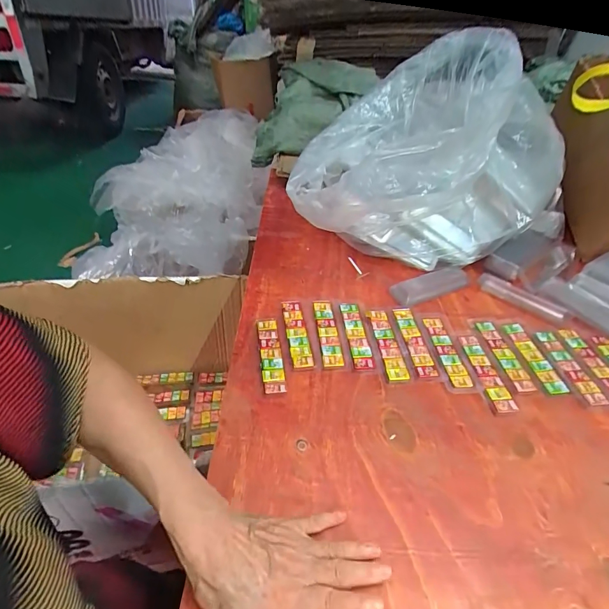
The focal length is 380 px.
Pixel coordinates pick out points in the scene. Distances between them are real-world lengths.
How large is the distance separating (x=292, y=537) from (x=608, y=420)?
38.5cm

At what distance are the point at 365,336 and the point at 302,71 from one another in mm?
947

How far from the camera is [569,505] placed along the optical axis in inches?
14.20

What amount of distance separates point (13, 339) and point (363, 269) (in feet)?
1.63

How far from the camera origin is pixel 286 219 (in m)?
0.74

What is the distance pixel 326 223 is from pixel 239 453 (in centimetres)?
30.9

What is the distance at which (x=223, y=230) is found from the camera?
3.439 feet

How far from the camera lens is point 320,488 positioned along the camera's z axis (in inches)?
14.25

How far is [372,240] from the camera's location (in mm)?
633

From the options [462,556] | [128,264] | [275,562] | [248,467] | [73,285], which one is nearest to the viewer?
[275,562]

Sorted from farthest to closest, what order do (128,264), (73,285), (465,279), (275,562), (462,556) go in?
(128,264) > (73,285) > (465,279) > (462,556) > (275,562)

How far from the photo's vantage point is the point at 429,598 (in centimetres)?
30.2

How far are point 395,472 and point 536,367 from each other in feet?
0.81

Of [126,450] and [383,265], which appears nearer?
[126,450]

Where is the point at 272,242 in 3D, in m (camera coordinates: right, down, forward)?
(-0.056, -0.110, 0.676)

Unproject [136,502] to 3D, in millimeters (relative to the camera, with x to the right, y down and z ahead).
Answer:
(-202, 237, 456)

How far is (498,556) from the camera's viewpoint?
1.072 feet

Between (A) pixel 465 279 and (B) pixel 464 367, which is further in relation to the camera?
(A) pixel 465 279

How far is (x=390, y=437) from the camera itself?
406 millimetres

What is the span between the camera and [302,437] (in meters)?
0.40

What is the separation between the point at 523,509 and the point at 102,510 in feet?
1.51

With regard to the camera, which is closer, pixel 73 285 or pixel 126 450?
pixel 126 450

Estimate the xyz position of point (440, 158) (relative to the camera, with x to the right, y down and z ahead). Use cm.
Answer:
(17.7, -19.1, 49.7)
